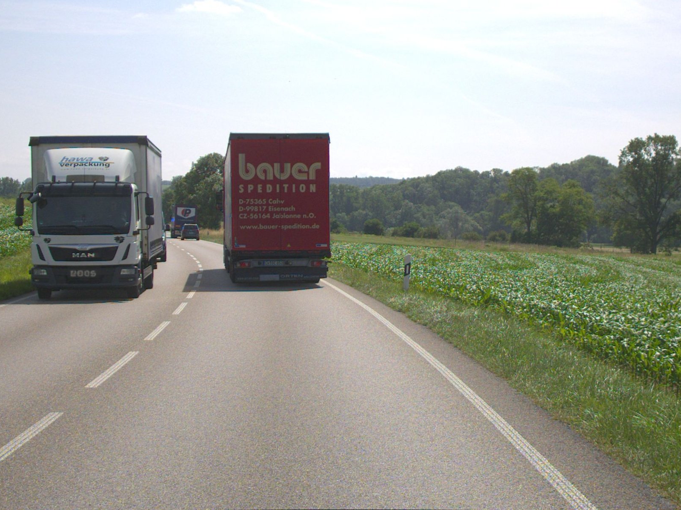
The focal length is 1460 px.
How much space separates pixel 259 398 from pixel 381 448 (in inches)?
121

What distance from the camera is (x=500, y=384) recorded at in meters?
14.3

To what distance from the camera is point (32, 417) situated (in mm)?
11694

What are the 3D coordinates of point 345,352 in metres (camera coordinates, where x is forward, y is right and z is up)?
(18.01, 0.06, -1.20)

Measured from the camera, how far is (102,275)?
31.8 metres

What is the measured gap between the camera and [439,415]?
11.9m

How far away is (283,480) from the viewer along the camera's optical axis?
8836 millimetres

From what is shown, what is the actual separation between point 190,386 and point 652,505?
264 inches

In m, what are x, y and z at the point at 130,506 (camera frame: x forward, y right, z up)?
(8.20, -1.18, -1.41)

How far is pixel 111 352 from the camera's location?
1798cm

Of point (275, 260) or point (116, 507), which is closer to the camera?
point (116, 507)

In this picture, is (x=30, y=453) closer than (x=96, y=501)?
No

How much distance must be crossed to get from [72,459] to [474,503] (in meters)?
2.92

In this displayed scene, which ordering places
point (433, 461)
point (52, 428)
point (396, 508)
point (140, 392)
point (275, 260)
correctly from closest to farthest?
1. point (396, 508)
2. point (433, 461)
3. point (52, 428)
4. point (140, 392)
5. point (275, 260)

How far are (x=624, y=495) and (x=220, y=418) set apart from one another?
426cm

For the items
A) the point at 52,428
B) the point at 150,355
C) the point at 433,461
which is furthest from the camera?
the point at 150,355

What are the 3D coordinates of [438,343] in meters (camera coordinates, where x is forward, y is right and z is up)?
(19.34, 1.30, -1.16)

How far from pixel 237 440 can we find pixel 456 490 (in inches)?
92.9

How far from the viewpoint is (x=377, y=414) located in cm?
1207

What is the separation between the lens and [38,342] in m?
19.3

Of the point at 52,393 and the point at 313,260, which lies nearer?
the point at 52,393

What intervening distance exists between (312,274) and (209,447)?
86.7 ft

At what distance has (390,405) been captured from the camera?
12.6m
